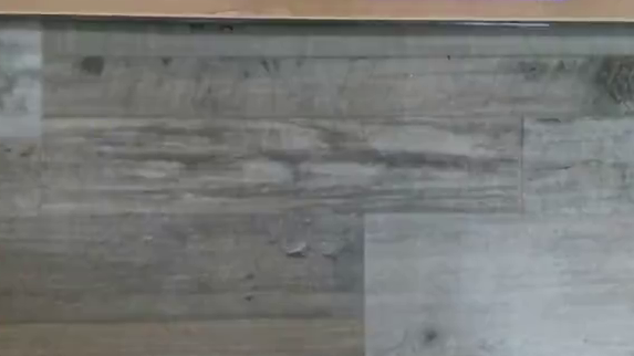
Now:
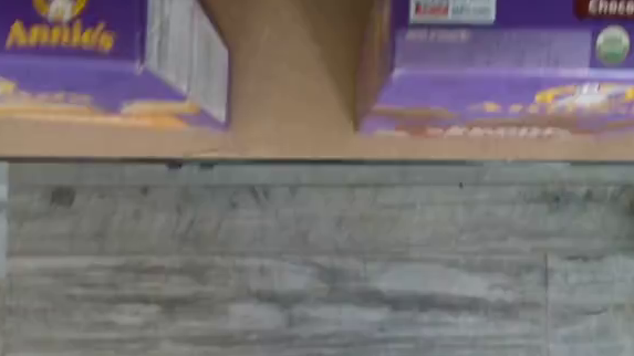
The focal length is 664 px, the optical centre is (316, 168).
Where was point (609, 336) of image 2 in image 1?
[576, 188]
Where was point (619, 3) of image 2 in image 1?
out of view
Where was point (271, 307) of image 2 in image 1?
[281, 164]
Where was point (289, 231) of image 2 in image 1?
[296, 97]
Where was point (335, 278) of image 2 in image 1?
[337, 138]
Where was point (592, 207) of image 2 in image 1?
[563, 76]
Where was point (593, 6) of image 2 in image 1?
out of view
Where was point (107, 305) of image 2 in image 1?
[134, 162]
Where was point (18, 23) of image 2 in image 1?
out of view
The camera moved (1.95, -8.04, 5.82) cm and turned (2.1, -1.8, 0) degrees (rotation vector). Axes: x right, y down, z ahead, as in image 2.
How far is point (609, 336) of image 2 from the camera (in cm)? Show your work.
Match in image 1: (576, 188)
Lens distortion: small
Corrected for the turn = (576, 188) rotated by (-2.1, 1.8, 0) degrees = (601, 213)
Disparity in y = 213 - 336 = -123 px
Pixels from centre = 213 - 168 = 45 px
Depth = (focal length × move down - pixels from centre × move ahead) / disparity = (664 × (-8.04) - 45 × 5.82) / (-123) = (-5338.56 - 261.9) / (-123) = -5600.46 / (-123) = 45.5 cm
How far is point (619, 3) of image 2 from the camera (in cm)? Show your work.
Match in image 1: out of view, so can't triangulate
Depth by eye ≈ 19.5 cm
